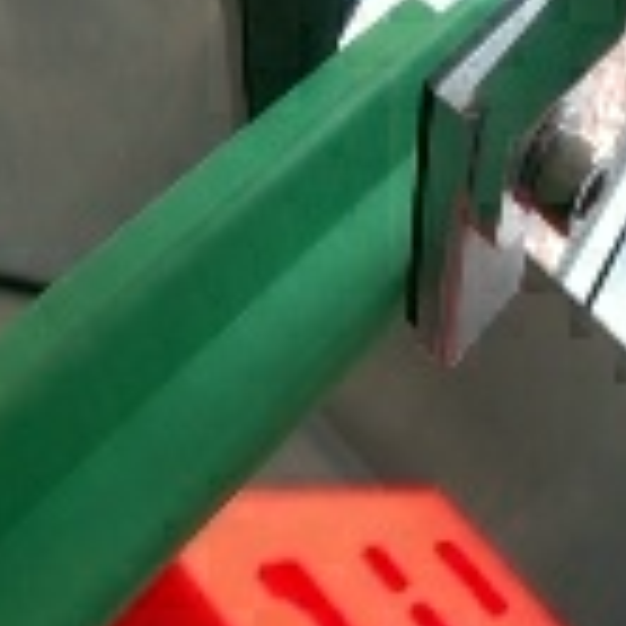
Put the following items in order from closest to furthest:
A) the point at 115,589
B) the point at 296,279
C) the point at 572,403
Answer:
the point at 115,589
the point at 296,279
the point at 572,403

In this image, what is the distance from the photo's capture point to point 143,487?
11.4 centimetres

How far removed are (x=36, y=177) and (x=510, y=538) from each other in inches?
12.29

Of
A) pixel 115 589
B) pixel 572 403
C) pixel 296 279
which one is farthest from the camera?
pixel 572 403

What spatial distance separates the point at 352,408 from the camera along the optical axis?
0.580 m

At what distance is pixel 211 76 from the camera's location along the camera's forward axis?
0.620m

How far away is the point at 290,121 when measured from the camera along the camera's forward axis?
0.133 meters

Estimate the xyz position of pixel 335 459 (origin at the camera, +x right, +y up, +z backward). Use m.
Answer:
(0.014, -0.069, -0.545)

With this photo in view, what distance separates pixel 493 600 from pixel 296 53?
0.293 meters

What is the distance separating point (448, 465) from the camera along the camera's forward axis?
1.808 ft

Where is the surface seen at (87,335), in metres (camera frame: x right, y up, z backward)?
(-0.028, -0.002, -0.111)

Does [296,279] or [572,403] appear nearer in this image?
[296,279]

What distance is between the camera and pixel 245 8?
0.134 m

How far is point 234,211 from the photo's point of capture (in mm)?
123

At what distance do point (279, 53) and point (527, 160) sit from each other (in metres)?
0.043

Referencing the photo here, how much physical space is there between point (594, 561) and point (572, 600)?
0.072 ft

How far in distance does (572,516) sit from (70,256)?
30.9 cm

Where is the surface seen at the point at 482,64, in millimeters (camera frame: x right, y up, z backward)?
(21, 23, -111)

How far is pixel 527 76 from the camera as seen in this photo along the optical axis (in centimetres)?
11.3

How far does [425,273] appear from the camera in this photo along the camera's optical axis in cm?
12.8

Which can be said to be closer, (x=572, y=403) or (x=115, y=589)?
(x=115, y=589)

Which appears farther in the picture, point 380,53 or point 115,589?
point 380,53

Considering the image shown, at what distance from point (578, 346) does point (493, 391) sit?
0.183 ft
